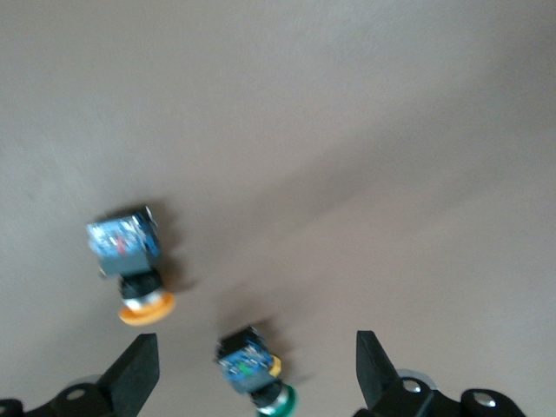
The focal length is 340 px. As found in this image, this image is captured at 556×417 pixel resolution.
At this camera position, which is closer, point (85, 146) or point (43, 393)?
point (85, 146)

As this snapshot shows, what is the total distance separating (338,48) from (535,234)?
22.1cm

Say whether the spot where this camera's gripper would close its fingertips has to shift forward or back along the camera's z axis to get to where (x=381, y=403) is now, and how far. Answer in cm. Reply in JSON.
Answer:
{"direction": "back", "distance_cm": 7.0}

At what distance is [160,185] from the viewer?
0.792 feet

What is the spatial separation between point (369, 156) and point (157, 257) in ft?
0.563

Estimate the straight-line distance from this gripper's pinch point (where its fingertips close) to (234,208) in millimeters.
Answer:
111

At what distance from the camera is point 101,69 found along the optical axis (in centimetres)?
21.4

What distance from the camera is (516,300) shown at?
0.967 feet

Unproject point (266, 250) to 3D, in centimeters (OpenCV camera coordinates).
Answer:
(-1.1, 3.0, 26.3)

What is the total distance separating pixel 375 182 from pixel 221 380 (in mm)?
219

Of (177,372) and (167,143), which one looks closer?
(167,143)

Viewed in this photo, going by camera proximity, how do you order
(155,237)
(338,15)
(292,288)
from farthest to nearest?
(292,288)
(155,237)
(338,15)

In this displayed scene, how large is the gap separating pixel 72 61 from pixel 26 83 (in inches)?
1.32

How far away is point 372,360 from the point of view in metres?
0.122

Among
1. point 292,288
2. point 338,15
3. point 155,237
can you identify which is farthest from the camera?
point 292,288

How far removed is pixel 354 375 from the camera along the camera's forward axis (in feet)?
1.009

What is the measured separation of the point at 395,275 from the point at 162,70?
23.3 cm

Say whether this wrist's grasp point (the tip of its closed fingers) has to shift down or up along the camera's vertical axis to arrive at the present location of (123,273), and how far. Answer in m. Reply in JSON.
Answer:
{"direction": "up", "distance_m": 0.020}

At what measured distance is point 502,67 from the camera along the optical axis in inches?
9.18

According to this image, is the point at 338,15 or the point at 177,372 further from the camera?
the point at 177,372

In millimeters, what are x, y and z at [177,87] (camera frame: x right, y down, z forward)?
(-68, -83, 221)

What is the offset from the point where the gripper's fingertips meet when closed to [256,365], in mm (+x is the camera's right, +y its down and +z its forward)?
(-9, 59, 100)

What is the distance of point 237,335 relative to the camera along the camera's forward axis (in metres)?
0.279

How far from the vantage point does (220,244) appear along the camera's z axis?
0.259 metres

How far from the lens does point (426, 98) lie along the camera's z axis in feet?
0.774

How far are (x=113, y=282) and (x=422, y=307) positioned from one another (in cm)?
25.7

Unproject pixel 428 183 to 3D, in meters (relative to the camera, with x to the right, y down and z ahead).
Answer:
(0.113, -0.022, 0.255)
